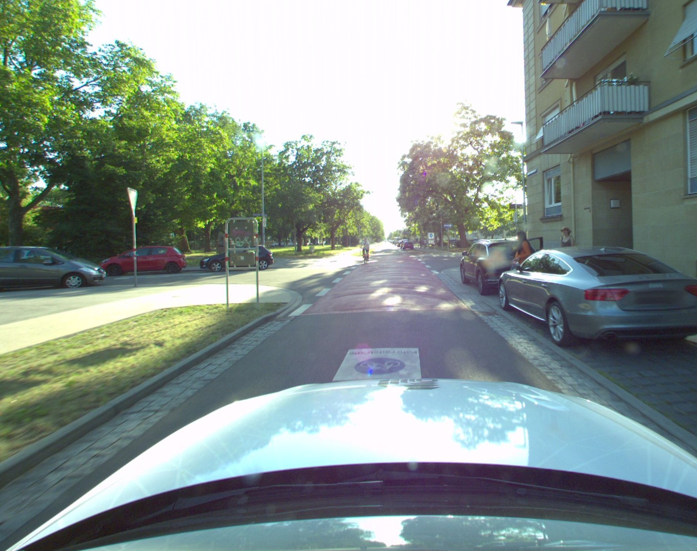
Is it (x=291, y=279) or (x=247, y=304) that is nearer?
(x=247, y=304)

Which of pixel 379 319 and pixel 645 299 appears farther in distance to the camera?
pixel 379 319

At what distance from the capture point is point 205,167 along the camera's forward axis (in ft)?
107

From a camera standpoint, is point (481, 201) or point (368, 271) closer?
point (368, 271)

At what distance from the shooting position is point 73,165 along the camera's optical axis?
25.7 m

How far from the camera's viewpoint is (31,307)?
10.1 m

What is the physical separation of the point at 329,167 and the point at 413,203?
10304mm

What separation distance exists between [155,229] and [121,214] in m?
3.08

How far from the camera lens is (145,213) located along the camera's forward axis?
28.1 metres

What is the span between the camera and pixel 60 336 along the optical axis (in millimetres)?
7065

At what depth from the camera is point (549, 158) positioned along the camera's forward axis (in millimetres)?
14869

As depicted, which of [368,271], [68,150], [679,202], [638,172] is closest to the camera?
[679,202]

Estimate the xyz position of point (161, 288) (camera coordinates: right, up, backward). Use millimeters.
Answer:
(-6478, -382, -14353)

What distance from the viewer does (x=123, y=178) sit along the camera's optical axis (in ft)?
84.7

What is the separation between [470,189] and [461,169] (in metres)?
8.95

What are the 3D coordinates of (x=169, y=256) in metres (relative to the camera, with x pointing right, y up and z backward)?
(-9.32, 1.11, -21.38)

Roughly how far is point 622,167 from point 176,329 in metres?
12.8

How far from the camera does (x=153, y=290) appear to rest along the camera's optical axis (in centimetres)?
1374

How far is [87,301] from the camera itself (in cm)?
1086

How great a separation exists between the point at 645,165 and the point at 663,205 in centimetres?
132

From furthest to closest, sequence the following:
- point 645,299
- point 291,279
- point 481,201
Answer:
point 481,201
point 291,279
point 645,299

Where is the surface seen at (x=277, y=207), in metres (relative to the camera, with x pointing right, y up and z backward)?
(-5.84, 5.80, -32.47)

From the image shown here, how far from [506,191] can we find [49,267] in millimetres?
41001
